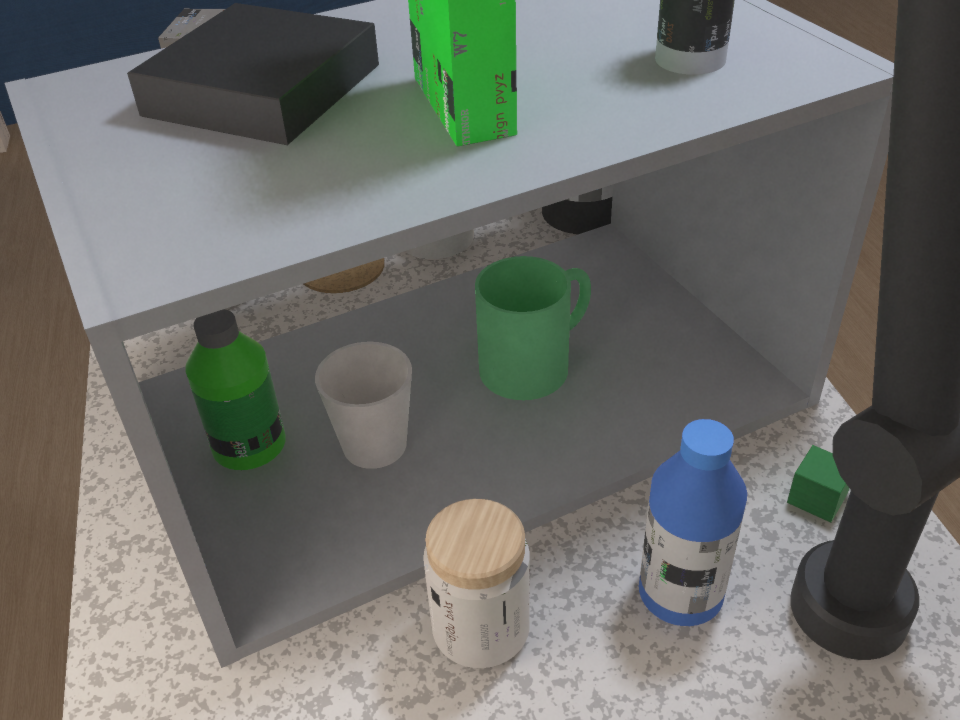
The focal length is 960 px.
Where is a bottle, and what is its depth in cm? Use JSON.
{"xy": [692, 527], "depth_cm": 58.4}
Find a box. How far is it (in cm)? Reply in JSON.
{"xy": [256, 72], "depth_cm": 57.8}
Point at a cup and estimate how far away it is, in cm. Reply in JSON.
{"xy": [365, 383], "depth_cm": 76.5}
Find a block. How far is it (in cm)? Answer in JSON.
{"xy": [818, 485], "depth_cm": 70.0}
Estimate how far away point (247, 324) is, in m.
0.915
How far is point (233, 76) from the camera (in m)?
0.575
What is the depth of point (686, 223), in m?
0.873
